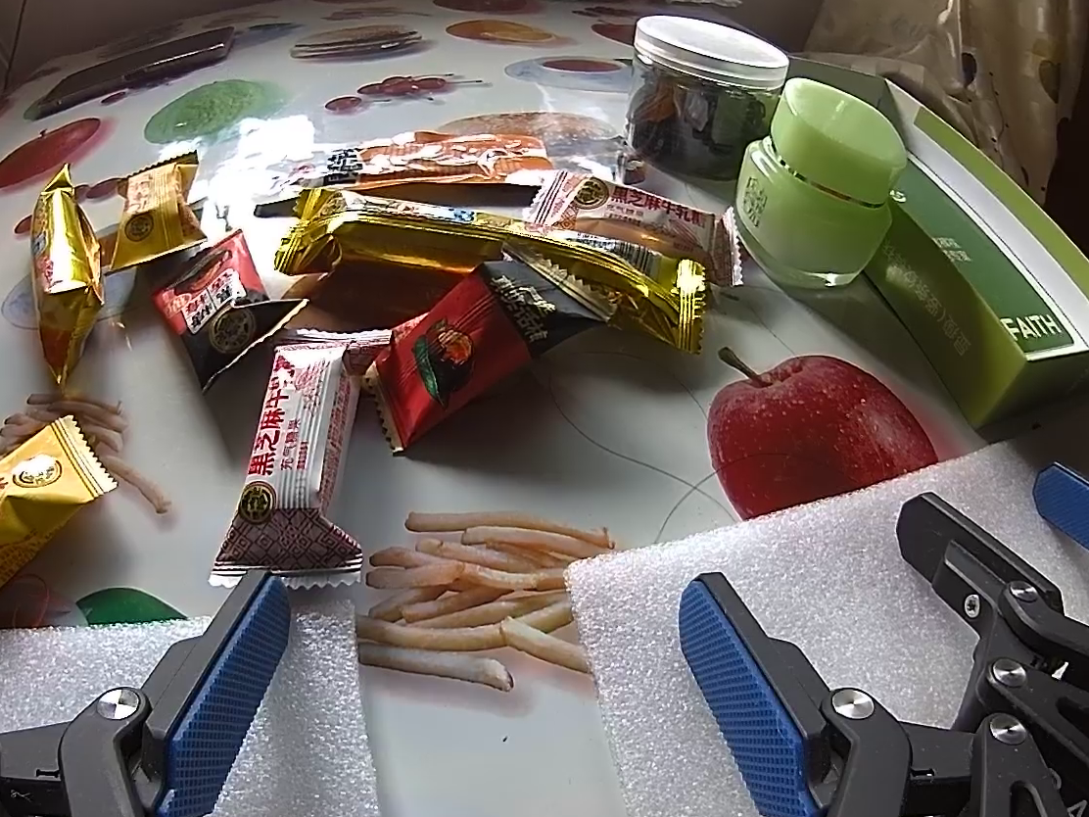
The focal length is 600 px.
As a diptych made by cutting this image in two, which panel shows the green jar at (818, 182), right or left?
right
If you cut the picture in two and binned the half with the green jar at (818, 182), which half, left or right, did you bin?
right
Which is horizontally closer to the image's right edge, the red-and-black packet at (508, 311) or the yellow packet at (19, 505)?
the red-and-black packet
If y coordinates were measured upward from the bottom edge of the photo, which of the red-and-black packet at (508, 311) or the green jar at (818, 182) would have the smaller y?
the red-and-black packet
